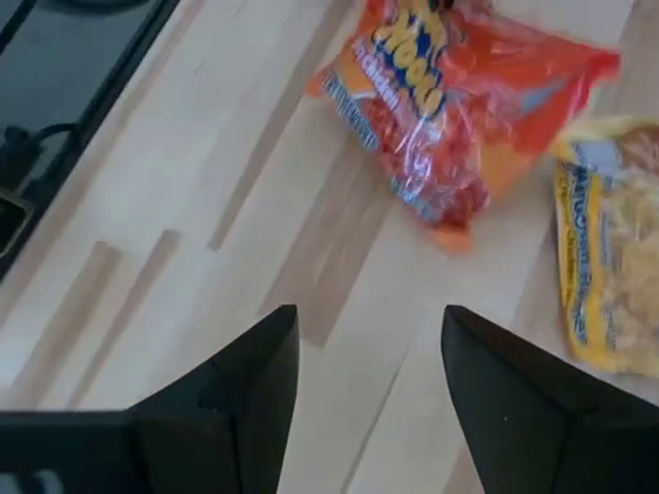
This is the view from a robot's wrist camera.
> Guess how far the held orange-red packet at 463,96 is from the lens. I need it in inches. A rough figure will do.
Roughly 8in
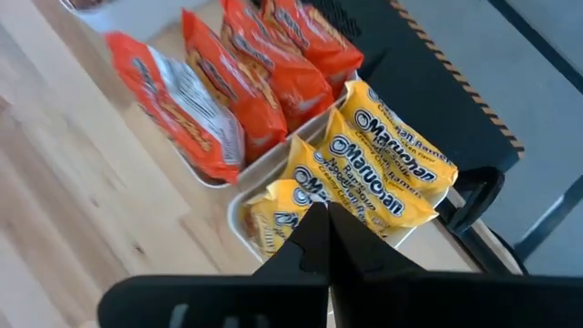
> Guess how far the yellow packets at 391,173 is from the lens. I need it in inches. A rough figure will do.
Roughly 11in
